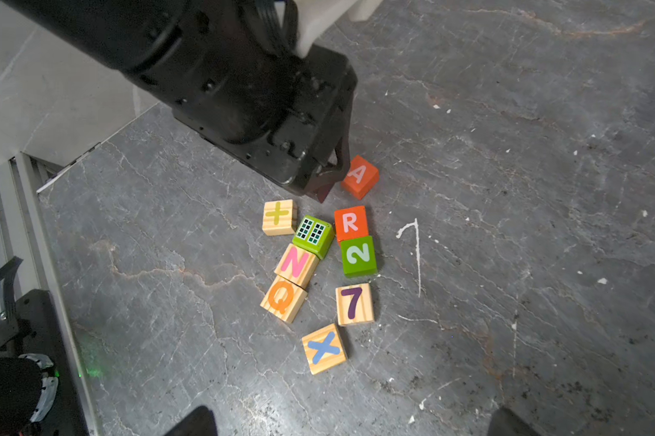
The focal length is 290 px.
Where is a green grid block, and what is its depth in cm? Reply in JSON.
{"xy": [312, 233], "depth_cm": 26.2}
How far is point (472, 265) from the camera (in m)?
0.249
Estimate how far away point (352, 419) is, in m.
0.226
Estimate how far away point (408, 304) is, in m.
0.247
